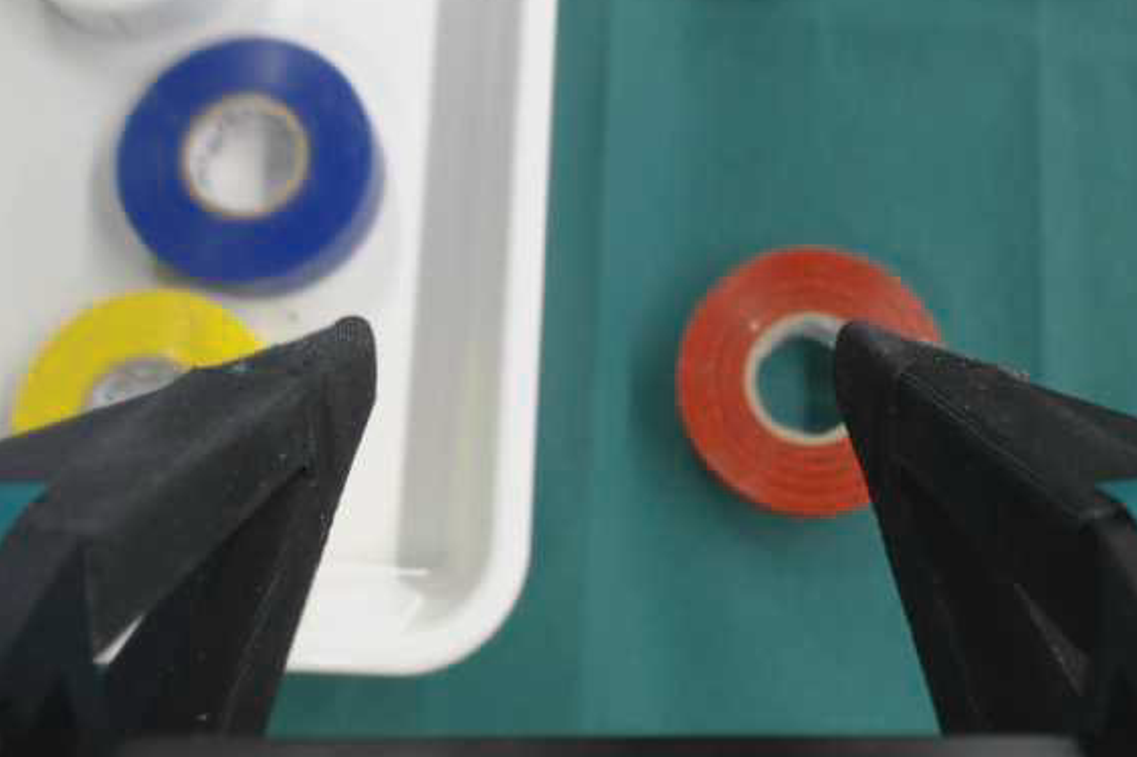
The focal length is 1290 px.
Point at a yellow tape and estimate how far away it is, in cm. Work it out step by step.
Position in the image: (186, 330)
Edge pixels: (22, 382), (224, 311)
Size in the image = √((224 − 22)² + (382 − 311)²) = 214 px
True size ≈ 5.9 cm
Distance from the camera = focal length × true size ÷ size in the image = 1290 × 5.9 ÷ 214 = 35.6 cm
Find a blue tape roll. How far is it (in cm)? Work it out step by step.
Position in the image: (289, 243)
Edge pixels: (118, 162), (378, 162)
Size in the image = 378 − 118 = 260 px
True size ≈ 7.7 cm
Distance from the camera = focal length × true size ÷ size in the image = 1290 × 7.7 ÷ 260 = 38.2 cm
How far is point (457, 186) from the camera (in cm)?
39.3
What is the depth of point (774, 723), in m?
0.352
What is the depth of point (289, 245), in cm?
36.8
